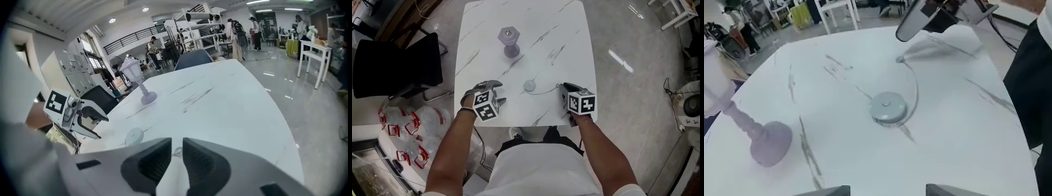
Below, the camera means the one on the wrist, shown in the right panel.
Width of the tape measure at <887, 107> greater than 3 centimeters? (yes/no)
Yes
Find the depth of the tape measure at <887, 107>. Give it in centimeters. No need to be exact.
21 centimeters
